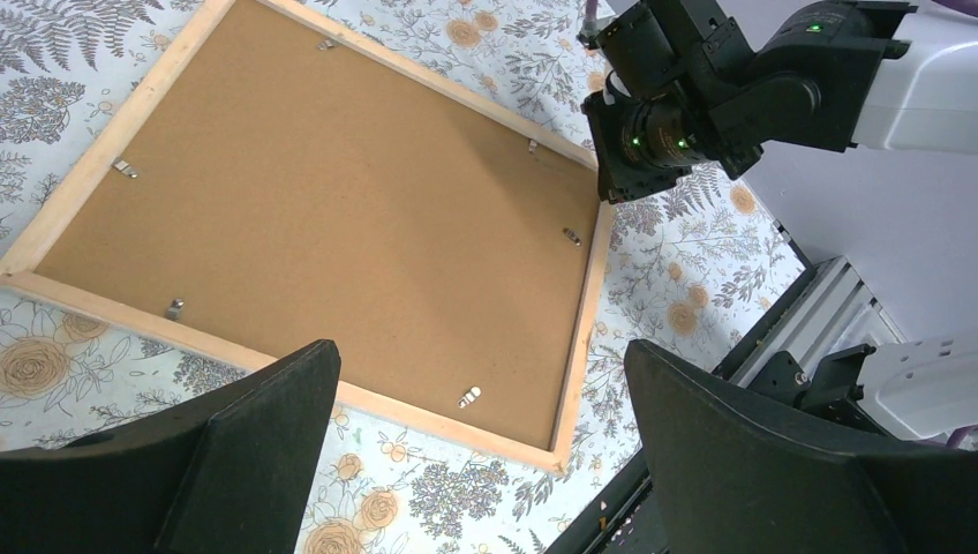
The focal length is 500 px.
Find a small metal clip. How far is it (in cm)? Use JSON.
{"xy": [120, 164], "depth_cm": 38.4}
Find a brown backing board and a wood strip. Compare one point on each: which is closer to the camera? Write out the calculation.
Brown backing board: pixel (344, 214), depth ≈ 43.7 cm
Wood strip: pixel (25, 254), depth ≈ 34.4 cm
Comparison: 34.4 < 43.7
Closer: wood strip
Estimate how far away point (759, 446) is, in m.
0.077
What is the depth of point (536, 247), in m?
0.500
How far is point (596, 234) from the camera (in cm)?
53.6
